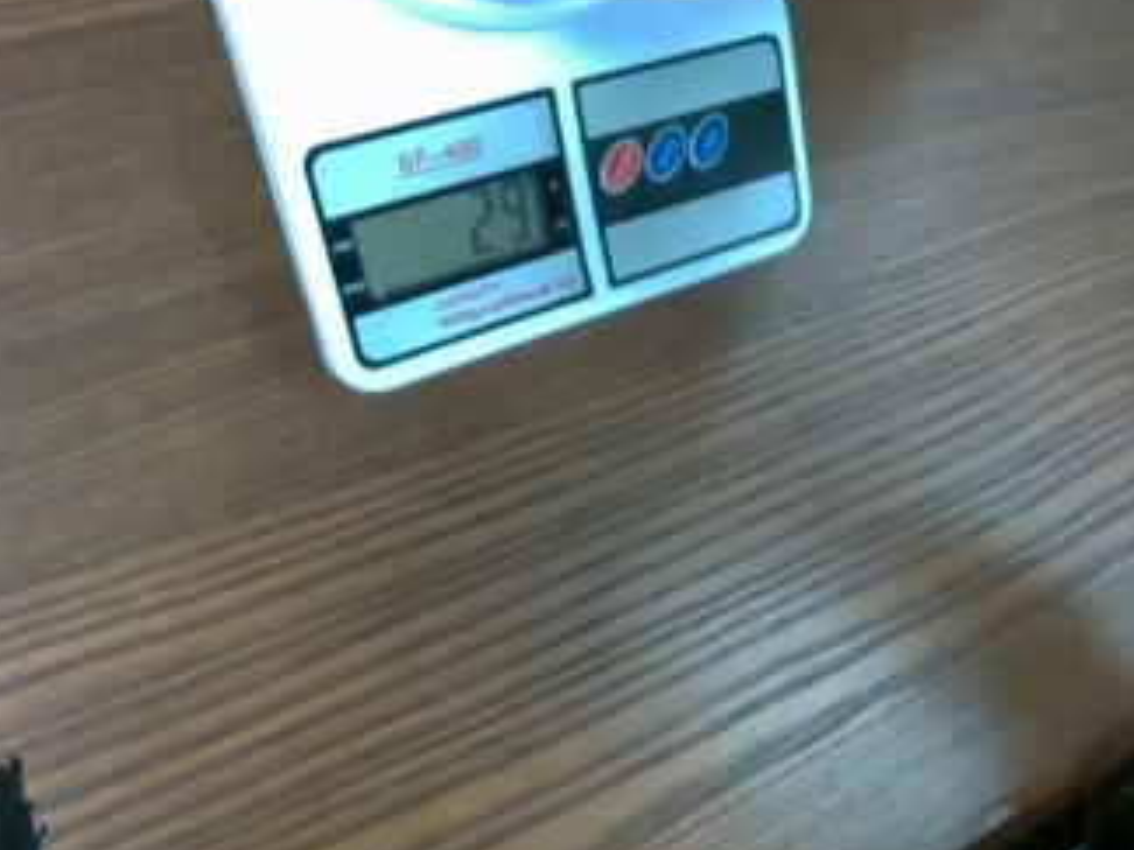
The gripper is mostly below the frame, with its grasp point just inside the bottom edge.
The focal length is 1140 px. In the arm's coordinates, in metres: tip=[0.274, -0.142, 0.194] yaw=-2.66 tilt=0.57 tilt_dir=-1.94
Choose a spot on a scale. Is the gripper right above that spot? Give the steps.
Scale: at (537, 145)
Where the gripper would land: (220, 501)
Offset right in the image ≈ 0.075 m
Offset up in the image ≈ 0.090 m
Image right, in the arm's axes = (cos(yaw), sin(yaw)) = (cos(-2.66), sin(-2.66)) = (-0.886, -0.463)
Image up, in the arm's axes = (-sin(yaw), cos(yaw)) = (0.463, -0.886)
Move = offset right * image right + offset up * image up = 0.075 * (-0.886, -0.463) + 0.090 * (0.463, -0.886) = (-0.025, -0.114) m
New position = tip + move = (0.274, -0.142) + (-0.025, -0.114) = (0.249, -0.256) m
Length of the move = sqrt((-0.025)^2 + (-0.114)^2) = 0.117 m
Lined up (within 0.02 m)? 0.117 >= 0.02, so no
